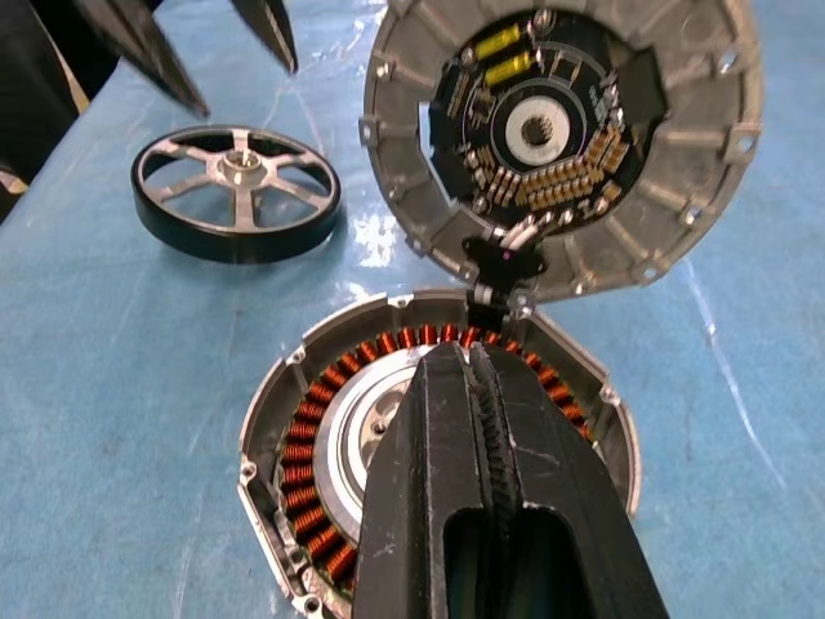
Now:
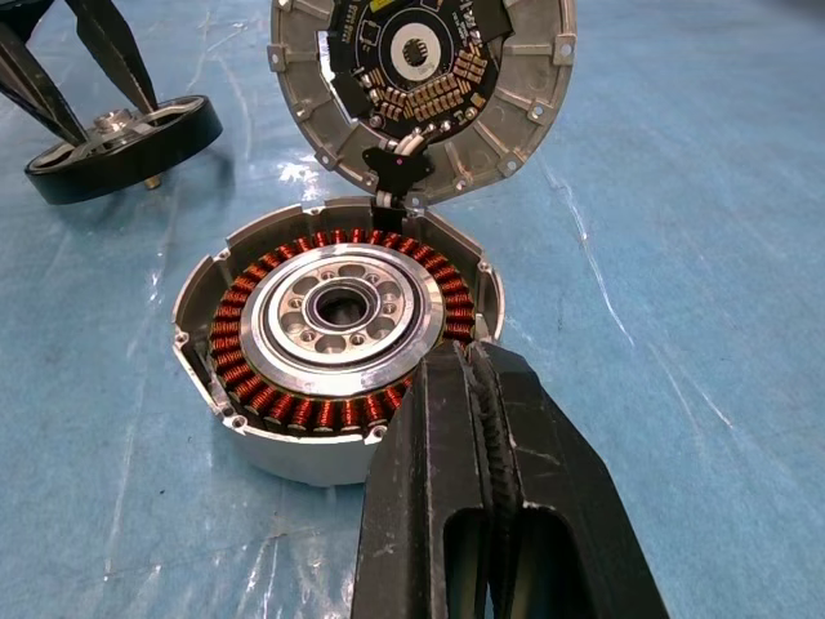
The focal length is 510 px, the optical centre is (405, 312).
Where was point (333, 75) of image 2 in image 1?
[433, 152]
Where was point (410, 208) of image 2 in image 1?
[514, 307]
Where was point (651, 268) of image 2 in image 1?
[801, 379]
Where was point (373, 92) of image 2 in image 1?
[479, 172]
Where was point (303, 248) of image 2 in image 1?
[388, 348]
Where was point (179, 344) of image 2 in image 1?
[245, 480]
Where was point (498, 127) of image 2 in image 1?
[636, 226]
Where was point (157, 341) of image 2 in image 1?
[221, 435]
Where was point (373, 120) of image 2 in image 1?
[476, 205]
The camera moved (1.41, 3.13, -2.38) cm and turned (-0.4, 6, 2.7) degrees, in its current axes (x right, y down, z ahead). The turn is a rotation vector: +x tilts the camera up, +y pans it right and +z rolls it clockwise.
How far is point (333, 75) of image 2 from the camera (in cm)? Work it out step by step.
Match in image 1: (433, 152)
Lens distortion: small
Corrected for the turn = (433, 152) rotated by (0.4, -6, -2.7) degrees = (372, 148)
Parallax in y = 148 − 75 = 73 px
Pixels from centre = 148 − 312 = -164 px
Depth = (focal length × move down − pixels from centre × move ahead) / parallax = (510 × 3.13 − (-164) × (-2.38)) / 73 = (1596.3 − 390.32) / 73 = 1205.98 / 73 = 16.5 cm
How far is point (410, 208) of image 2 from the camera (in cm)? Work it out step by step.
Match in image 1: (514, 307)
Lens distortion: small
Corrected for the turn = (514, 307) rotated by (0.4, -6, -2.7) degrees = (459, 300)
Parallax in y = 300 − 208 = 92 px
Pixels from centre = 300 − 312 = -12 px
Depth = (focal length × move down − pixels from centre × move ahead) / parallax = (510 × 3.13 − (-12) × (-2.38)) / 92 = (1596.3 − 28.56) / 92 = 1567.74 / 92 = 17.0 cm
